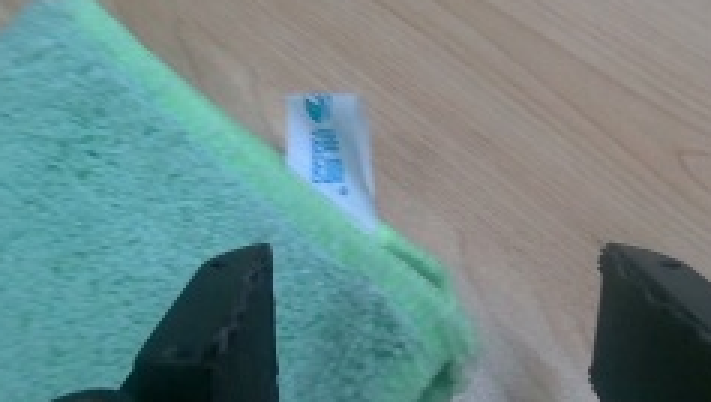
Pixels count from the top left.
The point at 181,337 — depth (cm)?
7.1

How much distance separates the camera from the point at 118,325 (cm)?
12.3

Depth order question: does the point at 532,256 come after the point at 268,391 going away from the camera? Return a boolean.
true

